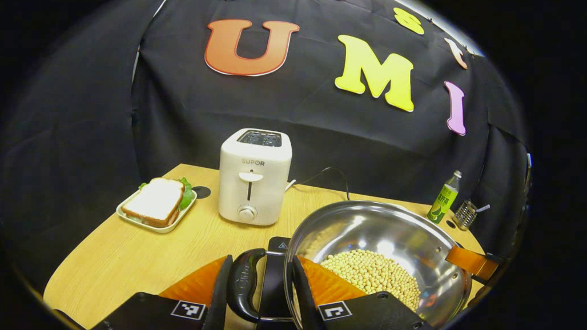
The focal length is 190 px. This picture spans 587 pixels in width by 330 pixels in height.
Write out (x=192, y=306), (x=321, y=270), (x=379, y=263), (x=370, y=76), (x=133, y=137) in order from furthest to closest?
(x=370, y=76) → (x=133, y=137) → (x=379, y=263) → (x=321, y=270) → (x=192, y=306)

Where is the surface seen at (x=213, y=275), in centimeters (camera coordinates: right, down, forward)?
(-5.2, 8.5, 9.4)

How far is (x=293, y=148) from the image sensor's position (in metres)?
0.601

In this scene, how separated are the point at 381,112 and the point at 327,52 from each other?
0.298 metres

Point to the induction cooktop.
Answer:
[274, 271]

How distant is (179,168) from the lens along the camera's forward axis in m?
0.486

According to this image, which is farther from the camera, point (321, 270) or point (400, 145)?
point (400, 145)

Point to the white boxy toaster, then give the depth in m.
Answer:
[253, 176], 0.266 m

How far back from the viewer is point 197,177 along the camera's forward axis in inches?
17.64

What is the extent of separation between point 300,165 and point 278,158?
1.155 ft

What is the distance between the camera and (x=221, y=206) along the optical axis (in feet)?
0.956

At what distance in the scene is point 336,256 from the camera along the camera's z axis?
0.207m

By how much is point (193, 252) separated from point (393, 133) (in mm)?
708

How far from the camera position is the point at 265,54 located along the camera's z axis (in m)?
0.472

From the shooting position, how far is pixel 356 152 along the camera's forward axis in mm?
615

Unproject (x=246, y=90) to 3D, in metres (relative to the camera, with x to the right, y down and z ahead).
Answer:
(-0.135, -0.268, 0.514)

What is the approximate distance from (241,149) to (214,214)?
6.11 inches

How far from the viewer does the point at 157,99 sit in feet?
1.478

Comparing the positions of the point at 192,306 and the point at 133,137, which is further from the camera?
the point at 133,137
